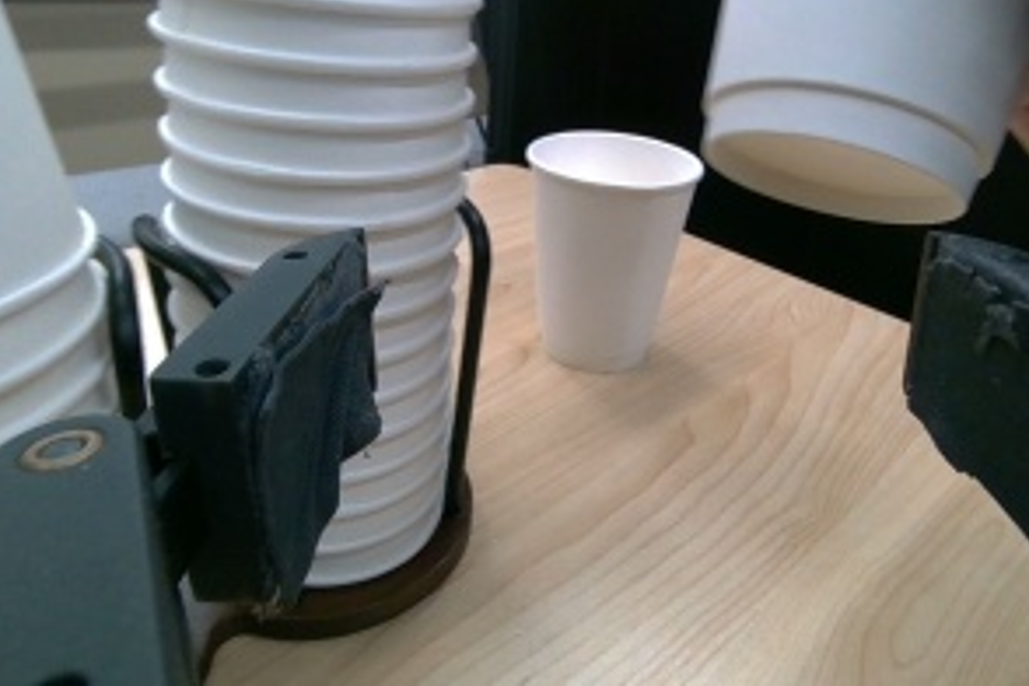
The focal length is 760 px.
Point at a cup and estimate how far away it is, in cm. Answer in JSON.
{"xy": [607, 330], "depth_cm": 39.1}
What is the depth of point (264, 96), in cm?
18.3
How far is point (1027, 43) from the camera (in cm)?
14.3
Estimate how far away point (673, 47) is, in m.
1.327
